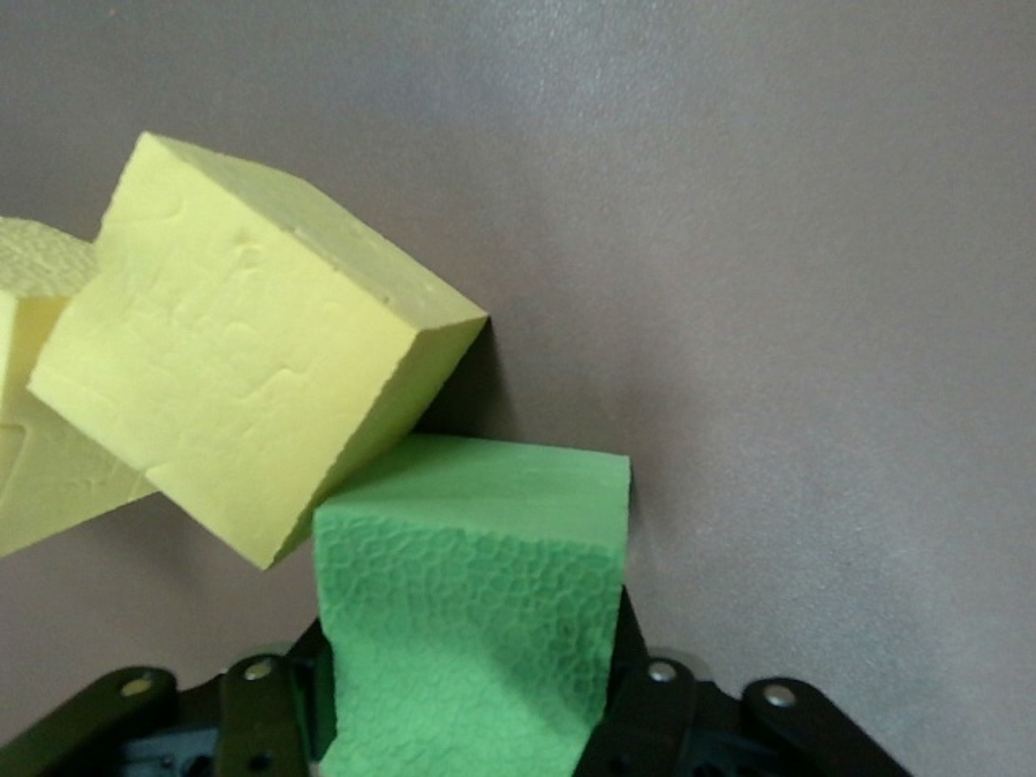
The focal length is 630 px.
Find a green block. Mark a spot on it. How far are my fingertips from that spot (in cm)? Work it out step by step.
Where the fingertips would meet: pixel (483, 632), depth ≈ 16.4 cm
Green block: pixel (473, 554), depth ≈ 11.7 cm
Forward = object depth - fingertip depth = 11.7 - 16.4 = -4.7 cm
Right of the fingertips ≈ 0.1 cm
Down from the fingertips ≈ -3.3 cm
Straight-line distance = √(forward² + right² + down²) = √((-4.7)² + 0.1² + (-3.3)²) = 5.7 cm
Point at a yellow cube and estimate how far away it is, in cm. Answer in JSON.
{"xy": [253, 347], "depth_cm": 11.6}
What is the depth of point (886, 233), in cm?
14.9
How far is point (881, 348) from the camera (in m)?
0.15
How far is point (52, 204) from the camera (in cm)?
18.4
